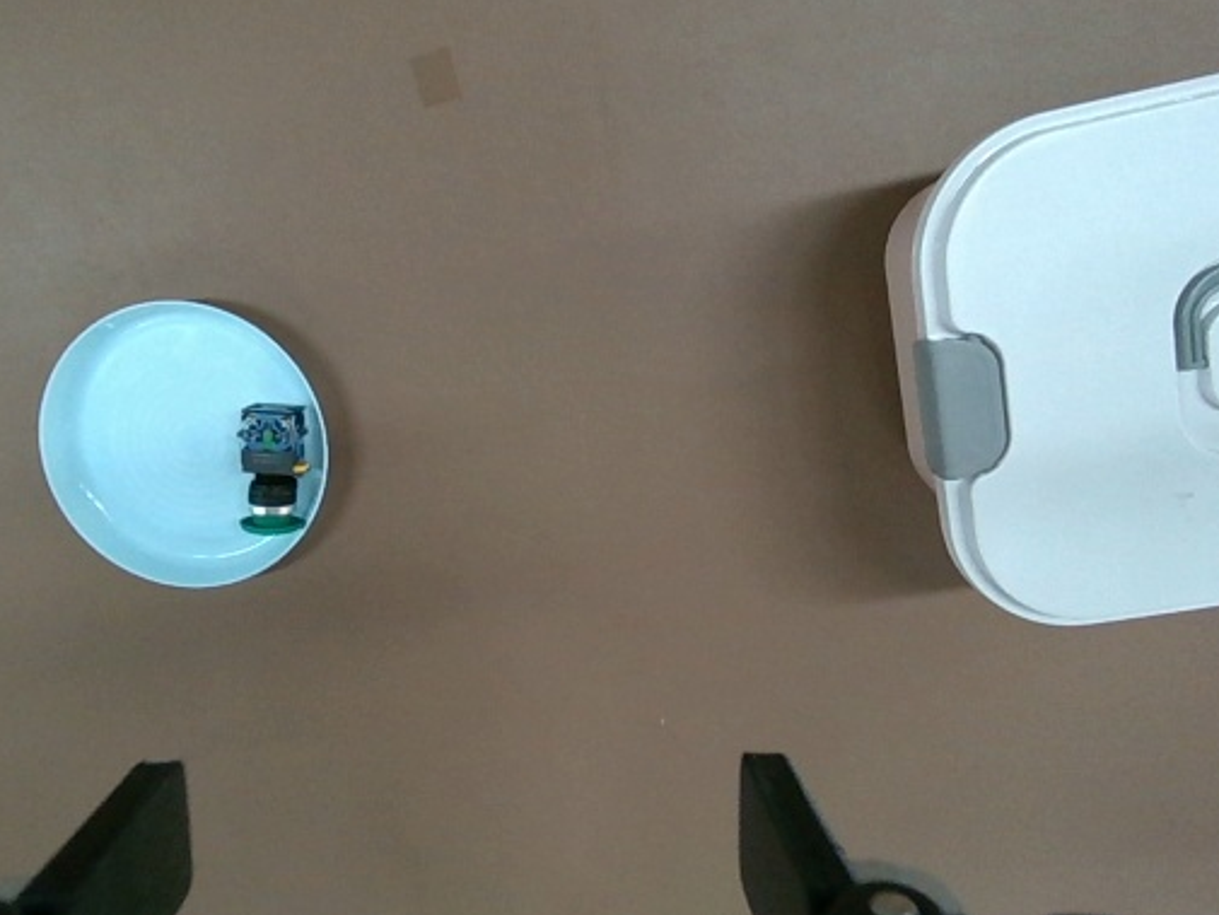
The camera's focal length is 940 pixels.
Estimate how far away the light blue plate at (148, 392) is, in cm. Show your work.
Physical size ≈ 18.3 cm
Opposite edges: (183, 302), (183, 585)
Size in pixels = 585 − 302 = 283 px
Distance = focal length × physical size ÷ size in pixels = 940 × 18.3 ÷ 283 = 60.8 cm
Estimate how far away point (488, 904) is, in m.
0.662
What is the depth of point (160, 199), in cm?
57.2
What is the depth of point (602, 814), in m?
0.641
